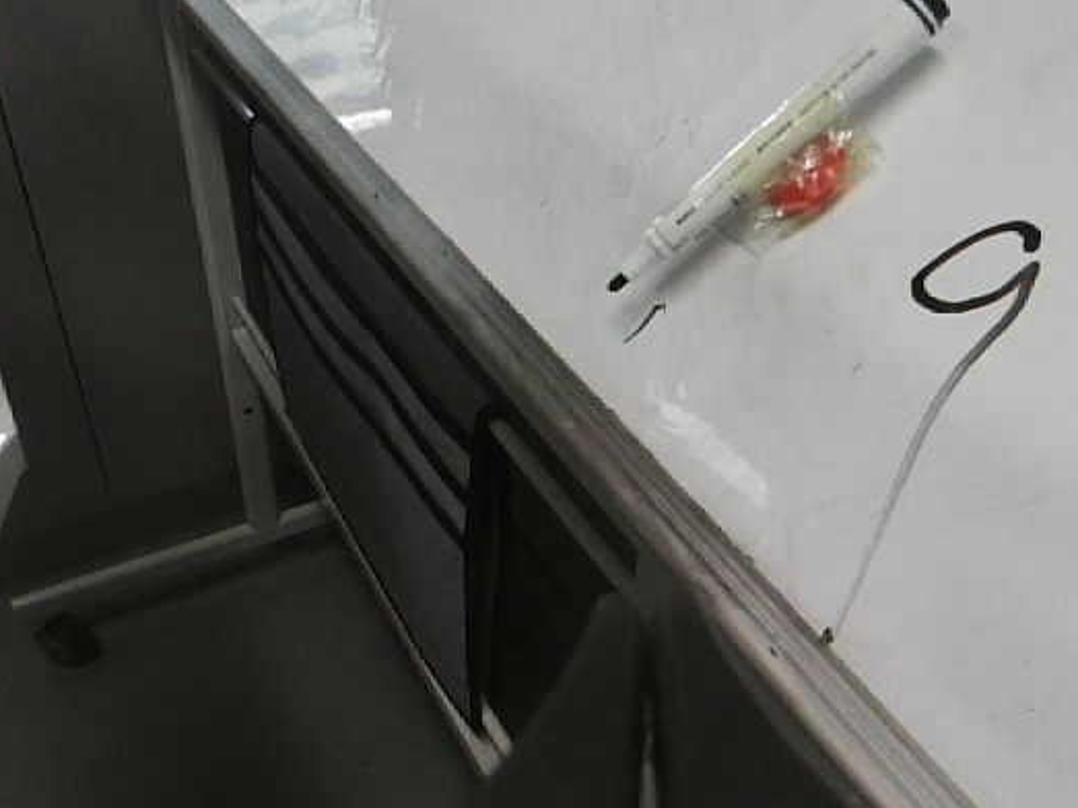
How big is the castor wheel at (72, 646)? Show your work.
Physical size ≈ 6.9 cm
Opposite edges: (46, 620), (89, 663)
Size in the image = √((89 - 46)² + (663 - 620)²) = 61 px
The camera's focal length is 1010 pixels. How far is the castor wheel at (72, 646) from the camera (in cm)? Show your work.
Depth = focal length · physical size / size in the image = 1010 · 6.9 / 61 = 114.2 cm
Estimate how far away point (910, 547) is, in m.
0.277
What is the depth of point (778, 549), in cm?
29.8
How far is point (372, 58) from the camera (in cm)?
51.5
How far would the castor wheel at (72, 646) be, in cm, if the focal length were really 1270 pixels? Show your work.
Depth = focal length · physical size / size in the image = 1270 · 6.9 / 61 = 143.7 cm
